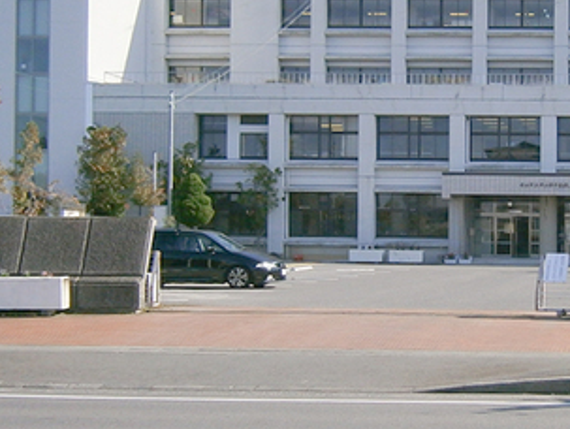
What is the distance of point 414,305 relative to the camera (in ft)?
85.8

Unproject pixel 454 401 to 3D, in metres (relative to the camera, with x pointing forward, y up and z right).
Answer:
(13.13, -2.26, 2.04)

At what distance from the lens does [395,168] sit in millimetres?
56694

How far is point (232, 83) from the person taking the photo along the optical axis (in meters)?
57.6

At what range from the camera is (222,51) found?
62.5m

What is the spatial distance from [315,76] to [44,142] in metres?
15.5

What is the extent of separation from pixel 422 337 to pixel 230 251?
13.7m

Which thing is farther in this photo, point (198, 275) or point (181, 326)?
point (198, 275)

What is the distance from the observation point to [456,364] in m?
15.5

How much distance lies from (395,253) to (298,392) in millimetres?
41083

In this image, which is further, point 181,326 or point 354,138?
point 354,138

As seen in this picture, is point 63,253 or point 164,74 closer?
point 63,253

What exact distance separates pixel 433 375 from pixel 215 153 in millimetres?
43835

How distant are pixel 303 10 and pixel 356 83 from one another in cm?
664

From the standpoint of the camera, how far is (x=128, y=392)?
560 inches

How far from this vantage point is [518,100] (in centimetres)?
5531

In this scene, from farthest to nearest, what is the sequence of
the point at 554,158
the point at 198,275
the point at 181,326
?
the point at 554,158
the point at 198,275
the point at 181,326

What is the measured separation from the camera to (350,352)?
1664cm

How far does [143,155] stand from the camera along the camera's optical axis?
55.6 m

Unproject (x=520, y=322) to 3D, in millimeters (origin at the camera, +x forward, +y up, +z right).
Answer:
(21009, -2111, 4571)

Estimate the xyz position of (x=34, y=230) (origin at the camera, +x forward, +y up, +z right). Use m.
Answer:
(23.24, -0.32, -5.18)

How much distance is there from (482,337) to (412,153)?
38.8 m

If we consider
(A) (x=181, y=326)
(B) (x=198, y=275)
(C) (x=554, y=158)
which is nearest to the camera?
(A) (x=181, y=326)
